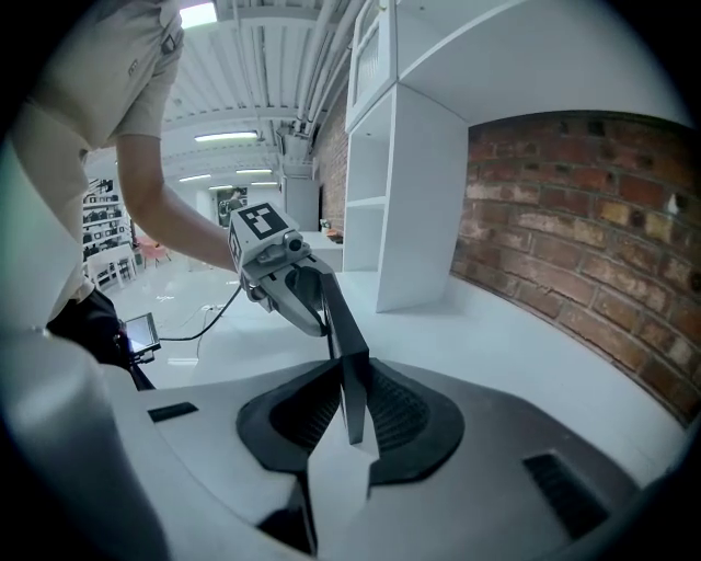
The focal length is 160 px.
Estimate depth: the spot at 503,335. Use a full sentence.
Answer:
From the viewpoint of this photo, the spot at 503,335 is 0.283 m away.
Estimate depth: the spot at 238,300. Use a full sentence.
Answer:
From the viewpoint of this photo, the spot at 238,300 is 0.405 m away.
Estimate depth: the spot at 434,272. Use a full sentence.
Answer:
From the viewpoint of this photo, the spot at 434,272 is 0.405 m away.
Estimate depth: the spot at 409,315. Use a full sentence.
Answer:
From the viewpoint of this photo, the spot at 409,315 is 0.380 m away.
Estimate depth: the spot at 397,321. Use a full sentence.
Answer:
From the viewpoint of this photo, the spot at 397,321 is 0.358 m away.
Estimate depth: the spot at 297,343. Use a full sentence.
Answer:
From the viewpoint of this photo, the spot at 297,343 is 0.290 m away.
